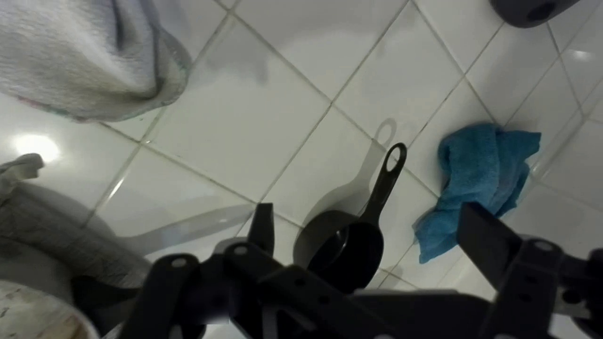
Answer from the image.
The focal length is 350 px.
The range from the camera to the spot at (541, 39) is 39 cm.
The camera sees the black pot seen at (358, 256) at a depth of 39 cm.
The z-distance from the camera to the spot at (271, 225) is 14 cm.
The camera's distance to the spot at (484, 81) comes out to 38 cm.
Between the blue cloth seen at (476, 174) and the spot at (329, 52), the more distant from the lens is the blue cloth seen at (476, 174).
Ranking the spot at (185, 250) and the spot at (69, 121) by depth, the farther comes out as the spot at (185, 250).
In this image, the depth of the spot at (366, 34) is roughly 30 cm.
